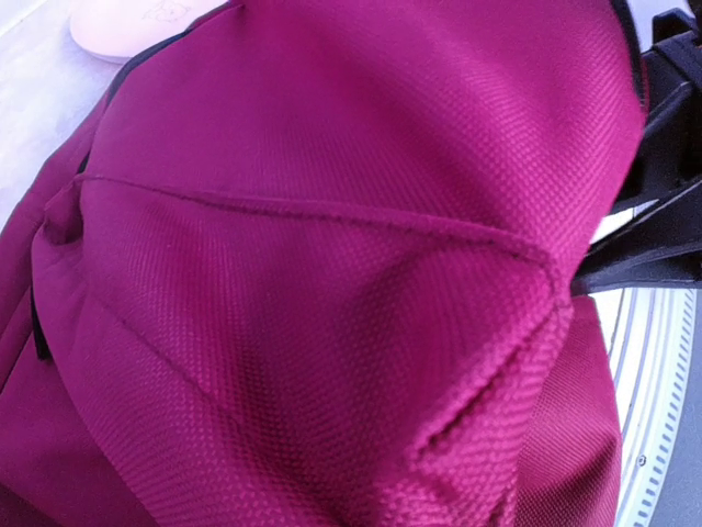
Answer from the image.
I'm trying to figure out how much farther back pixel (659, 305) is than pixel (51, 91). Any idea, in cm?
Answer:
approximately 5.6 cm
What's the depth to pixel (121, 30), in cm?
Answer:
approximately 27.7 cm
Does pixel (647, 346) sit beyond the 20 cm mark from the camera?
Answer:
yep
